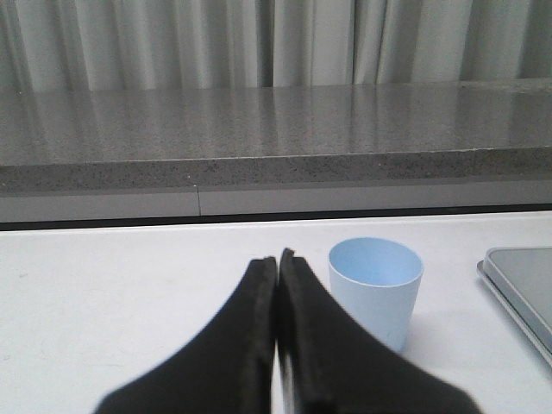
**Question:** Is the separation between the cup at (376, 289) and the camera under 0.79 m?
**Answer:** yep

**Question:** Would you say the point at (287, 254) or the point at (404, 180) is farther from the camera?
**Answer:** point at (404, 180)

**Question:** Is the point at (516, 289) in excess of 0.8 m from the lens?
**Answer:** nope

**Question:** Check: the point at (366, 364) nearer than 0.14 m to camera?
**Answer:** yep

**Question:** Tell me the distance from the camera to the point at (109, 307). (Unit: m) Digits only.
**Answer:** 0.424

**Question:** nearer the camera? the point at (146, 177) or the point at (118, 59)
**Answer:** point at (146, 177)

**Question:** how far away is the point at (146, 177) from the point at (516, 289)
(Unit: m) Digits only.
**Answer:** 0.440

